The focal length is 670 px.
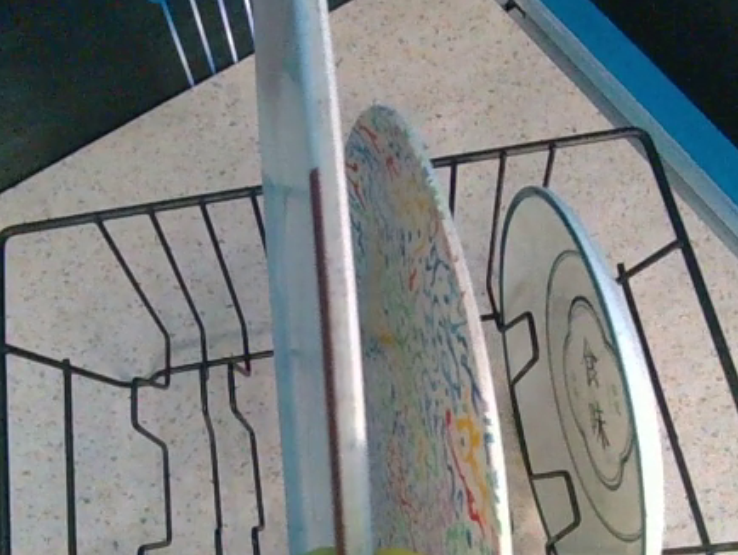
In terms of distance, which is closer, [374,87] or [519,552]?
[519,552]

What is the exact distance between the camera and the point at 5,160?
1.451 feet

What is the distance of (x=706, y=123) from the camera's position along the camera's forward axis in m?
0.501

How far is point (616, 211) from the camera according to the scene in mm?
461

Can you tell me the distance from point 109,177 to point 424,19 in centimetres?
26.0

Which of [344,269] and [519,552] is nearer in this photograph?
[344,269]

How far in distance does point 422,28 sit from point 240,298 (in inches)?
9.88

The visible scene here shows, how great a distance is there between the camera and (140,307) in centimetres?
42.7

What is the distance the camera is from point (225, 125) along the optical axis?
1.579ft

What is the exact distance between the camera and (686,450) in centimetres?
39.8

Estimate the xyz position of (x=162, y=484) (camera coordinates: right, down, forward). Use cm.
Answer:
(-12.3, 12.3, 38.3)

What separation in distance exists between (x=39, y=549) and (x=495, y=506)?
32.6 cm

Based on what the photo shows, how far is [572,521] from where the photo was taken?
0.316 m

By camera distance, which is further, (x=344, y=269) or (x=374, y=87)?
(x=374, y=87)

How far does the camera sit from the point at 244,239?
1.466 feet

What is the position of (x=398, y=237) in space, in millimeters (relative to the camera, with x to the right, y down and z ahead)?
(11, -14, 252)

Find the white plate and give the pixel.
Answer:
(301, 263)

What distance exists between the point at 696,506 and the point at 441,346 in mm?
209
